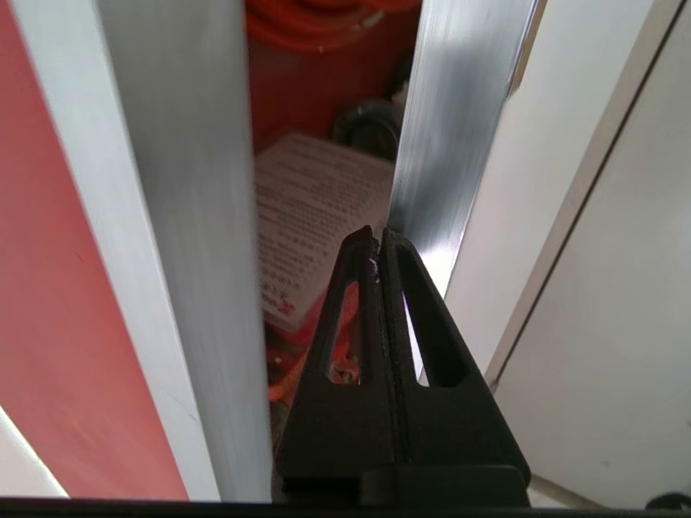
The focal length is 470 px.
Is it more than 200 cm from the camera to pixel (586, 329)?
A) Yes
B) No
B)
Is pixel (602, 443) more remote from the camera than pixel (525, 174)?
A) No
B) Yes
B)
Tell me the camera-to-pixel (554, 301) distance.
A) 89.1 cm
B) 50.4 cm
A)
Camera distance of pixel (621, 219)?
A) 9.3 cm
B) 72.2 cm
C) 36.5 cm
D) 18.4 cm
B)
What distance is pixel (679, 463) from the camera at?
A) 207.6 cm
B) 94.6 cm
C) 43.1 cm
B)
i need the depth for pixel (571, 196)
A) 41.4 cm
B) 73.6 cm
B)
